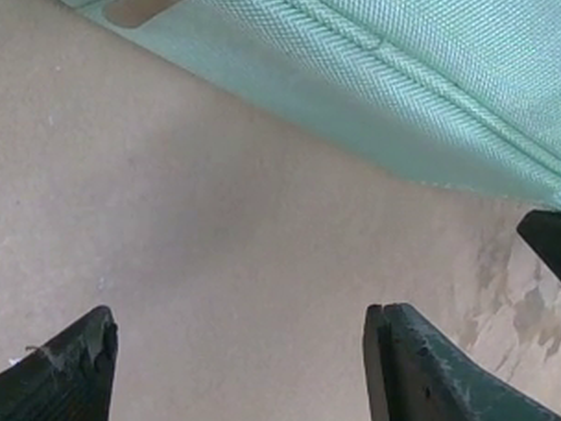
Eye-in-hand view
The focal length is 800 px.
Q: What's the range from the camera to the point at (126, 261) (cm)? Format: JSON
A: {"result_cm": 28.0}
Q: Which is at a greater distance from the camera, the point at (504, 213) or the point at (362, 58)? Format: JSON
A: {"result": "point at (504, 213)"}
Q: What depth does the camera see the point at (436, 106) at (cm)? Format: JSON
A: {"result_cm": 22.6}
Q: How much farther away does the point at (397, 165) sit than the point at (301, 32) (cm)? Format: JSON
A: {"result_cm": 10.0}
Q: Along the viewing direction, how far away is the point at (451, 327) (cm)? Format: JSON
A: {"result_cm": 38.0}
